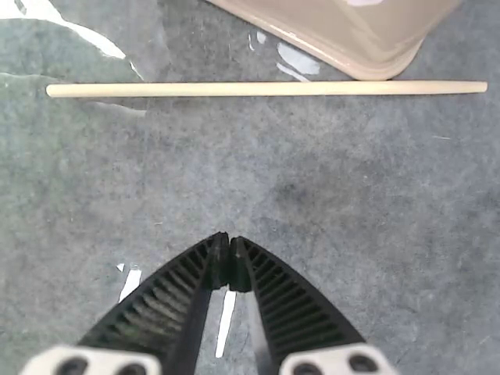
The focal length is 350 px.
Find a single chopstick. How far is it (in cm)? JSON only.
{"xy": [266, 89], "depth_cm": 15.9}
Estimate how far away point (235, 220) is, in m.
0.16
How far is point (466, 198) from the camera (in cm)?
15.3
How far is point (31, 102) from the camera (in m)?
0.17
